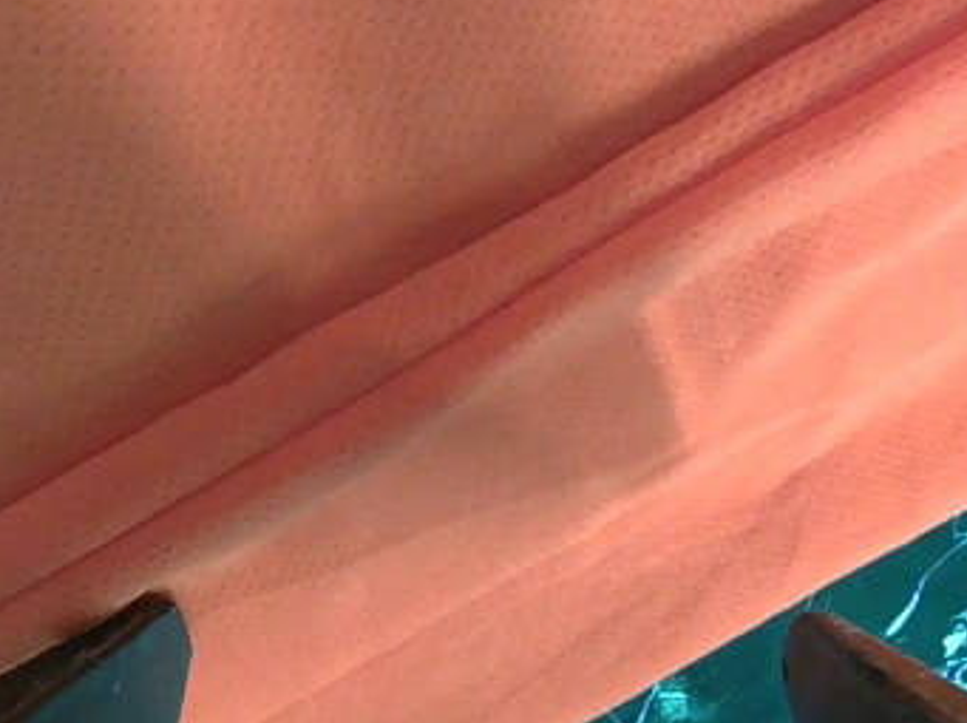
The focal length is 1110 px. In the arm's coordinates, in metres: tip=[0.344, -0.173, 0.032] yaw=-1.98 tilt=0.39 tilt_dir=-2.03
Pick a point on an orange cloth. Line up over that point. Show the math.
Orange cloth: at (472, 242)
Spot straight below the gripper: (447, 552)
Offset right in the image ≈ 0.004 m
Offset up in the image ≈ 0.053 m
Image right, in the arm's axes = (cos(yaw), sin(yaw)) = (cos(-1.98), sin(-1.98)) = (-0.398, -0.917)
Image up, in the arm's axes = (-sin(yaw), cos(yaw)) = (0.917, -0.398)
Move = offset right × image right + offset up × image up = 0.004 × (-0.398, -0.917) + 0.053 × (0.917, -0.398) = (0.047, -0.025) m
New position = tip + move = (0.344, -0.173) + (0.047, -0.025) = (0.391, -0.198) m
Length of the move = √(0.047² + (-0.025)²) = 0.053 m
Lined up before moving (within 0.02 m)? 0.053 ≥ 0.02, so no
